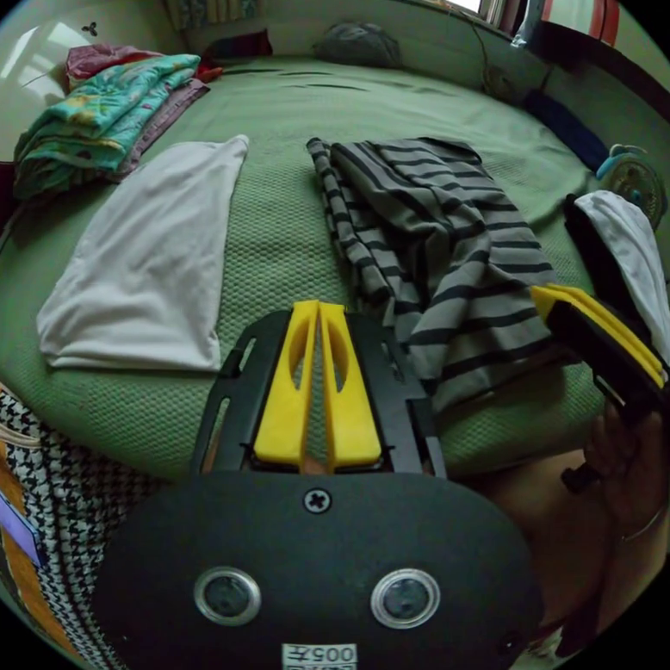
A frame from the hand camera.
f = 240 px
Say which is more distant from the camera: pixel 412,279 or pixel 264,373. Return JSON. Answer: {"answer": "pixel 412,279"}
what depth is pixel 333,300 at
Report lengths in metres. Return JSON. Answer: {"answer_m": 0.216}
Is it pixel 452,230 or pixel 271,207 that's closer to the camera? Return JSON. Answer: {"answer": "pixel 452,230"}
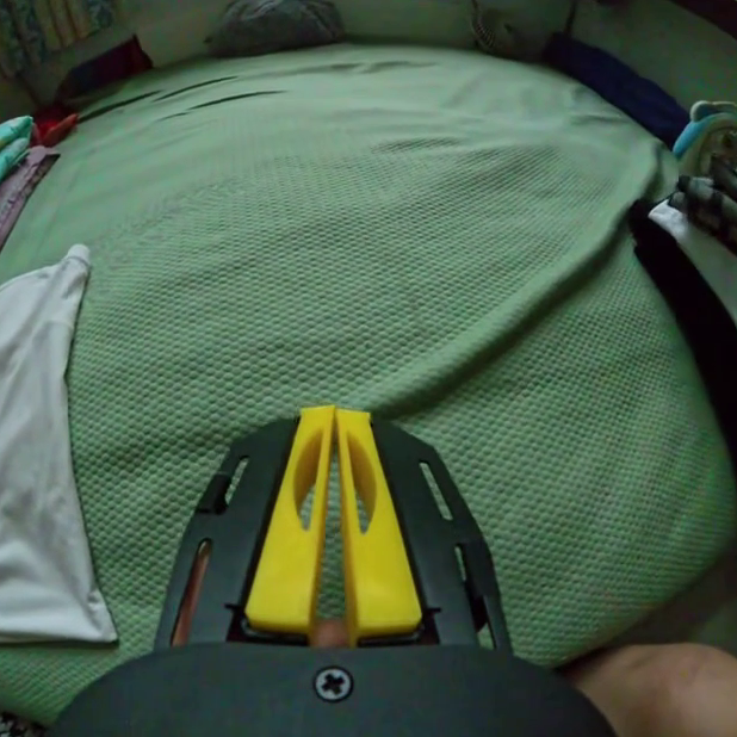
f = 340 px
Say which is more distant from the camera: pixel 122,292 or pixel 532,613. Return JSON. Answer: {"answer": "pixel 122,292"}
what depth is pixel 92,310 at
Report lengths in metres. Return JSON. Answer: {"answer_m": 0.218}
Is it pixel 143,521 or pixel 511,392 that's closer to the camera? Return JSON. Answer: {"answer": "pixel 143,521"}
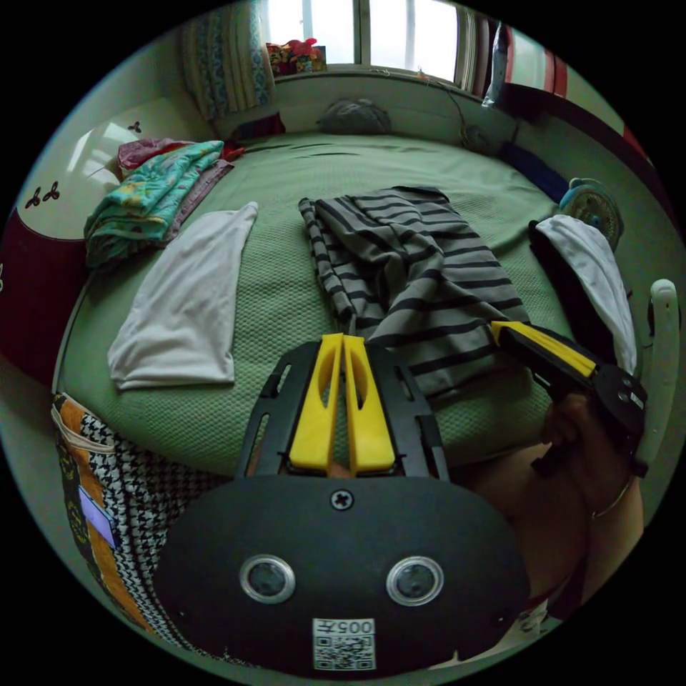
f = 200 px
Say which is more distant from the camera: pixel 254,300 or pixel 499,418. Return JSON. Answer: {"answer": "pixel 254,300"}
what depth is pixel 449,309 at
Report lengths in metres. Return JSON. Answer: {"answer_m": 0.198}
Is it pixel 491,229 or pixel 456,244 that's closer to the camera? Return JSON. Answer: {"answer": "pixel 456,244"}
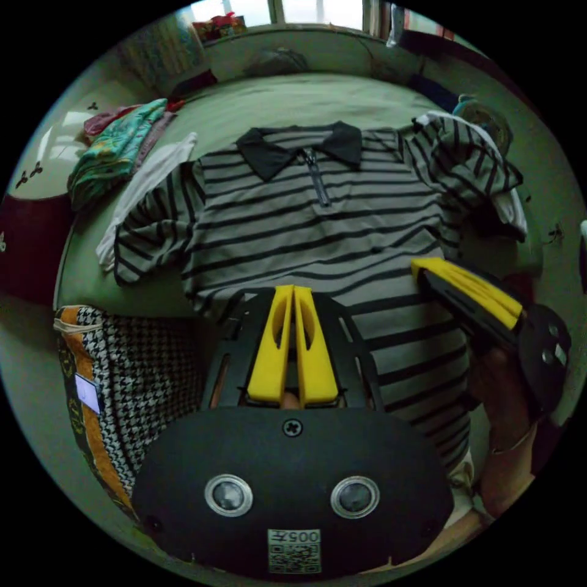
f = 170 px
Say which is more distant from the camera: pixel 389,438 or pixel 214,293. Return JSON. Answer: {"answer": "pixel 214,293"}
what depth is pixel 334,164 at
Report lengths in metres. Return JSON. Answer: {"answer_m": 0.241}
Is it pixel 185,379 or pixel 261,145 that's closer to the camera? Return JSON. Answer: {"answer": "pixel 261,145"}
